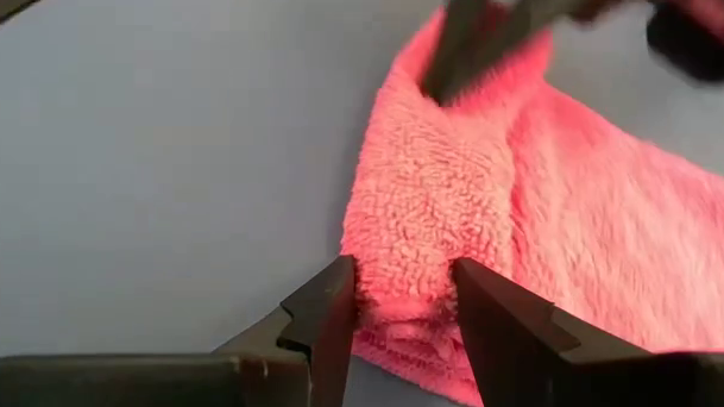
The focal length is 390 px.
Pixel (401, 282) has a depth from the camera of 103 mm.
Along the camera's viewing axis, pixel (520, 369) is 69 mm out.
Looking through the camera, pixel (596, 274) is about 147 mm away.
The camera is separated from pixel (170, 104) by 139 mm.
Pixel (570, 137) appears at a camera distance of 170 mm.
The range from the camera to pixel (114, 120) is 130 mm.
